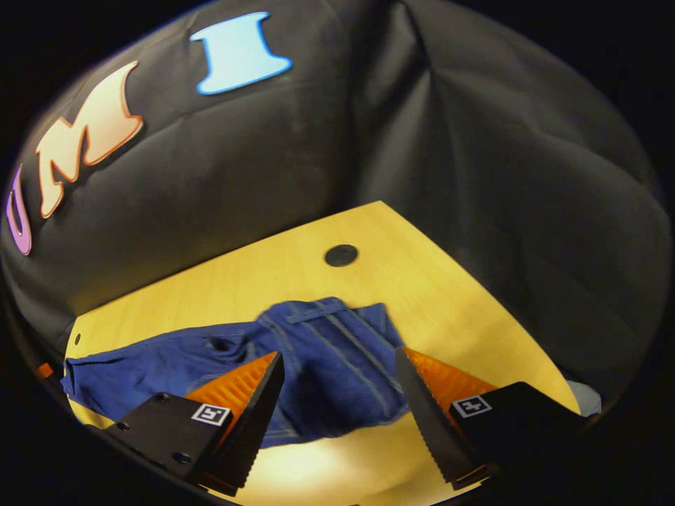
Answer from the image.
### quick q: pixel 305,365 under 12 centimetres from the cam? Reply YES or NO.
NO

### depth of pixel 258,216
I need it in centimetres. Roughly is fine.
about 44 centimetres

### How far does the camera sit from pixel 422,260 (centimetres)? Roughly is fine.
about 32 centimetres

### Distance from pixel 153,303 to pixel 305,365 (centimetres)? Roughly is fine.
about 41 centimetres

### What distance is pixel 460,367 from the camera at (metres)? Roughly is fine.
about 0.17 metres

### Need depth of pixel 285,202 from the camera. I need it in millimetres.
about 444 millimetres

